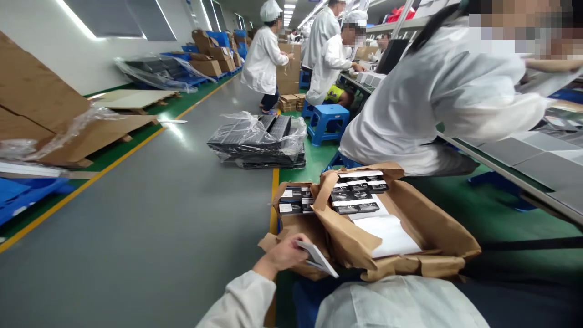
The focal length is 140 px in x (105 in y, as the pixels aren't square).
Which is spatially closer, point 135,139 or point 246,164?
point 246,164

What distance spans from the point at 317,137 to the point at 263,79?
1159 millimetres

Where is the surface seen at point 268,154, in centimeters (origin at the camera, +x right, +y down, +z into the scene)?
(-19.0, -6.4, 98.2)

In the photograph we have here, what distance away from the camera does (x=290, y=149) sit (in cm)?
96.1

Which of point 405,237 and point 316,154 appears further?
point 316,154

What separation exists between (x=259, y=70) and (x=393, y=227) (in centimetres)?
218.1

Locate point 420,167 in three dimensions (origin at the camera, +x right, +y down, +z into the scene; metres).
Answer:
(0.571, 0.039, 0.647)

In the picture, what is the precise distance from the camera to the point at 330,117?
1.366 m

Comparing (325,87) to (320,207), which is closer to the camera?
(320,207)

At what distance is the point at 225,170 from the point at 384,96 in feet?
3.945

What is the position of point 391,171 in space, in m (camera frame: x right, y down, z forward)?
(0.415, 0.057, 0.617)

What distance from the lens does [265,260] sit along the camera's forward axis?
1.128 ft

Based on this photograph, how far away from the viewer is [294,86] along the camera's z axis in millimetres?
2609

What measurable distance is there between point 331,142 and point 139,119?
243.5cm

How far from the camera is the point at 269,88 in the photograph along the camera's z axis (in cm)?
178.7

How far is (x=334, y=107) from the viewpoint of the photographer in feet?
4.683

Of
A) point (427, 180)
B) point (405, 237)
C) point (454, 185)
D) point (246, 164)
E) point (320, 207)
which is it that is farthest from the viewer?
point (427, 180)

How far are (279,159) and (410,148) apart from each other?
764 mm

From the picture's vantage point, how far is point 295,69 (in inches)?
90.51

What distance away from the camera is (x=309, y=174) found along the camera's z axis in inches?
49.76

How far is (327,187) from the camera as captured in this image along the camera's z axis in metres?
0.466

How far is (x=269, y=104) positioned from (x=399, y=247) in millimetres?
2200

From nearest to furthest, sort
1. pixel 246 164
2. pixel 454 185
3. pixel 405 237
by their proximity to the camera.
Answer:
pixel 405 237, pixel 246 164, pixel 454 185
